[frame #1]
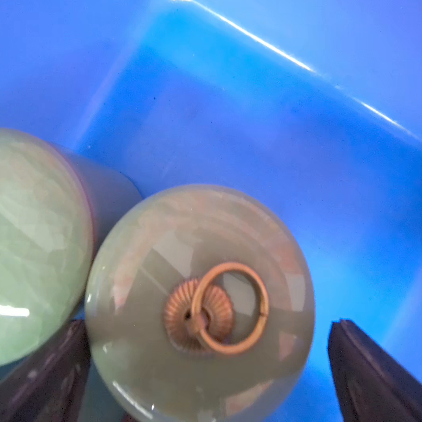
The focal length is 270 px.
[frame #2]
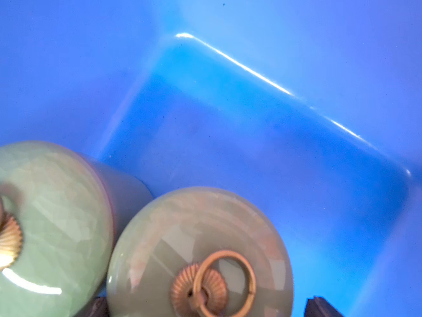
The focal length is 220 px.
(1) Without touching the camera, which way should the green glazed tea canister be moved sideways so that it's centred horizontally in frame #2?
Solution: right
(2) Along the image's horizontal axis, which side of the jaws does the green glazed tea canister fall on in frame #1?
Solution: left
